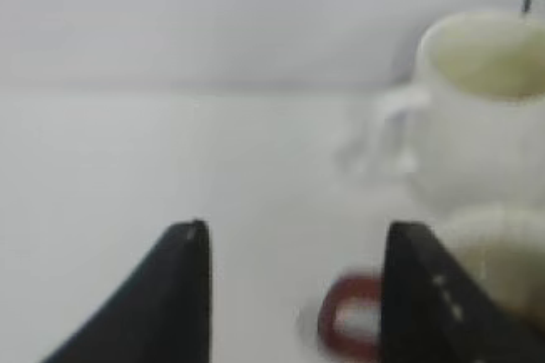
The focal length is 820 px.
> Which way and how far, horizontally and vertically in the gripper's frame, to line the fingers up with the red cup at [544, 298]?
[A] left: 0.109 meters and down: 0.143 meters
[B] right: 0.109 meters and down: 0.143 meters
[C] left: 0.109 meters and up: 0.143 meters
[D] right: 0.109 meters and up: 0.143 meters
B
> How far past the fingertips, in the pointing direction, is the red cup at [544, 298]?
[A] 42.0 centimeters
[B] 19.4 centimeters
B
